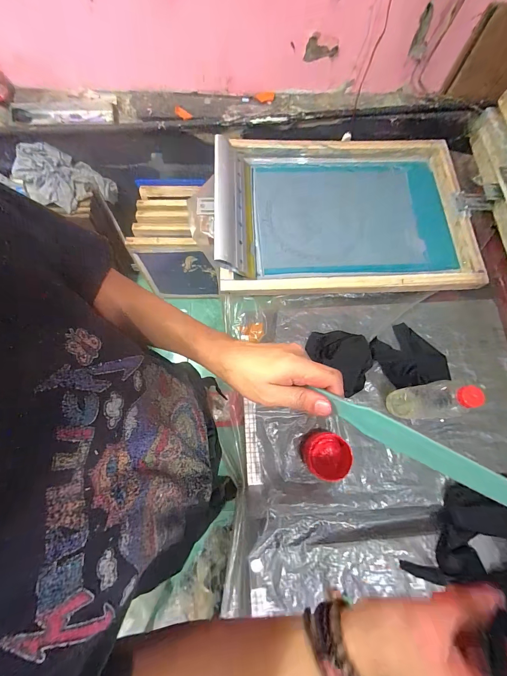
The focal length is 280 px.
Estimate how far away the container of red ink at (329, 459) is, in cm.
59.2
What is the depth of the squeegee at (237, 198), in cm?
71.7
